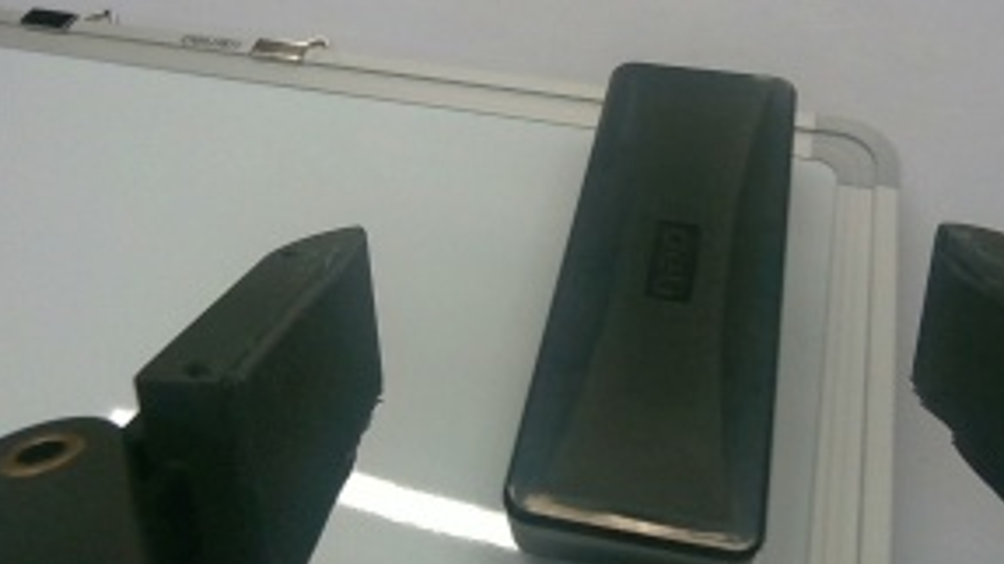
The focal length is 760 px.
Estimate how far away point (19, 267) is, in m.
0.22
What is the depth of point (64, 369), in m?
0.20
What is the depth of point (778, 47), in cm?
26.9
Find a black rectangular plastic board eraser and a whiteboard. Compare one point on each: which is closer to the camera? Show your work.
Black rectangular plastic board eraser: at (638, 474), depth: about 14.7 cm
Whiteboard: at (82, 183), depth: about 23.6 cm
Depths: 14.7 < 23.6
Closer to the camera: black rectangular plastic board eraser
